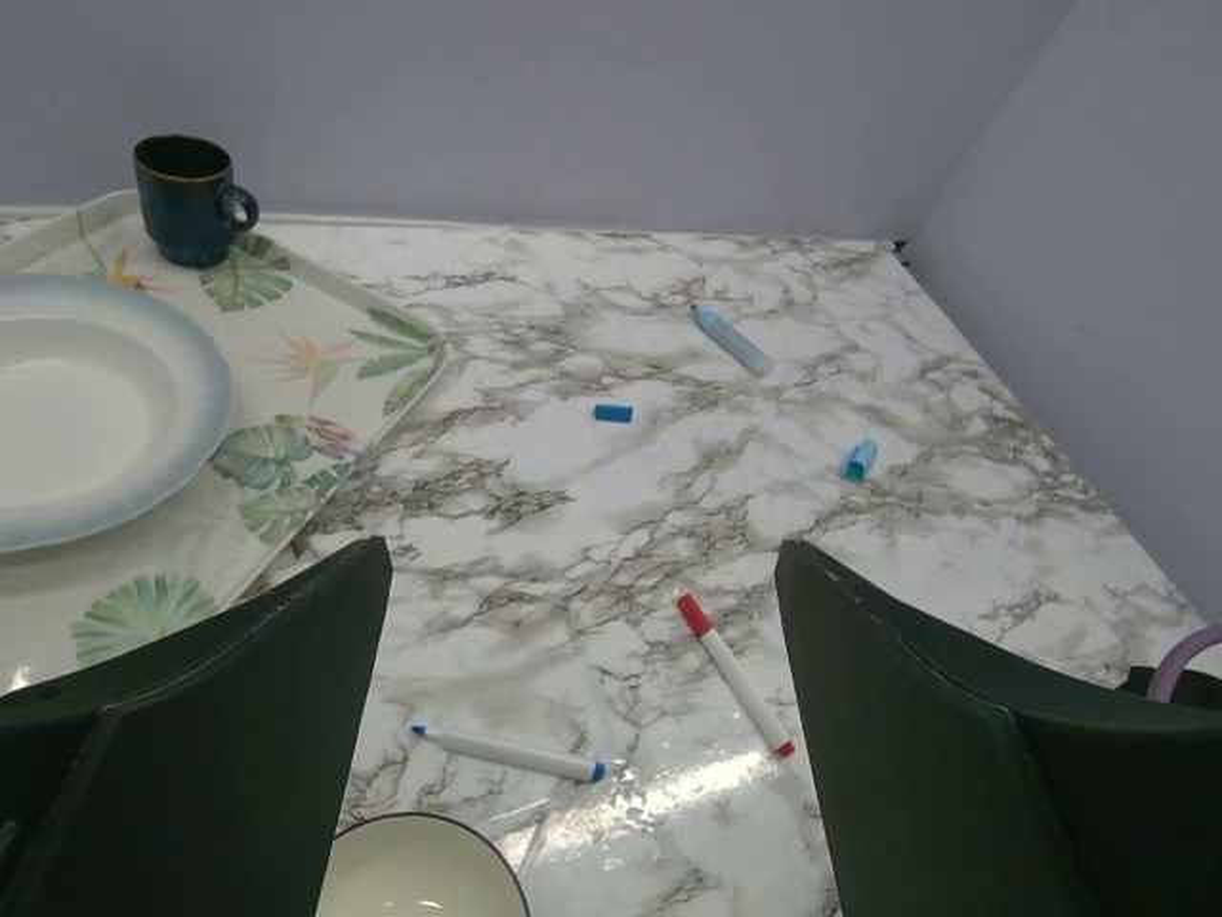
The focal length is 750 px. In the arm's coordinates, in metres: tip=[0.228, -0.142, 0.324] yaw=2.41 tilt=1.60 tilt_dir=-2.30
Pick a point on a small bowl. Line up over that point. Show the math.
Small bowl: at (413, 864)
Where the gripper would land: (437, 878)
Offset right in the image ≈ -0.012 m
Offset up in the image ≈ 0.006 m
Image right, in the arm's axes = (cos(yaw), sin(yaw)) = (cos(2.41), sin(2.41)) = (-0.744, 0.668)
Image up, in the arm's axes = (-sin(yaw), cos(yaw)) = (-0.668, -0.744)
Move = offset right · image right + offset up · image up = -0.012 · (-0.744, 0.668) + 0.006 · (-0.668, -0.744) = (0.005, -0.012) m
Target = tip + move = (0.228, -0.142) + (0.005, -0.012) = (0.233, -0.154) m
Distance to move = √(0.005² + (-0.012)²) = 0.013 m
Lined up before moving (within 0.02 m)? 0.013 < 0.02, so yes
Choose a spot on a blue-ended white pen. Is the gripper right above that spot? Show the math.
Blue-ended white pen: at (478, 746)
Where the gripper would land: (437, 878)
Offset right in the image ≈ 0.015 m
Offset up in the image ≈ 0.077 m
Image right, in the arm's axes = (cos(yaw), sin(yaw)) = (cos(2.41), sin(2.41)) = (-0.744, 0.668)
Image up, in the arm's axes = (-sin(yaw), cos(yaw)) = (-0.668, -0.744)
Move = offset right · image right + offset up · image up = 0.015 · (-0.744, 0.668) + 0.077 · (-0.668, -0.744) = (-0.063, -0.047) m
Target = tip + move = (0.228, -0.142) + (-0.063, -0.047) = (0.165, -0.189) m
Distance to move = √((-0.063)² + (-0.047)²) = 0.079 m
Lined up (within 0.02 m)? 0.079 ≥ 0.02, so no
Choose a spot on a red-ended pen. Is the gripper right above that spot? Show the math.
Red-ended pen: at (690, 606)
Where the gripper would land: (437, 878)
Offset right in the image ≈ 0.149 m
Offset up in the image ≈ 0.189 m
Image right, in the arm's axes = (cos(yaw), sin(yaw)) = (cos(2.41), sin(2.41)) = (-0.744, 0.668)
Image up, in the arm's axes = (-sin(yaw), cos(yaw)) = (-0.668, -0.744)
Move = offset right · image right + offset up · image up = 0.149 · (-0.744, 0.668) + 0.189 · (-0.668, -0.744) = (-0.237, -0.041) m
Target = tip + move = (0.228, -0.142) + (-0.237, -0.041) = (-0.009, -0.183) m
Distance to move = √((-0.237)² + (-0.041)²) = 0.241 m
Lined up (within 0.02 m)? 0.241 ≥ 0.02, so no
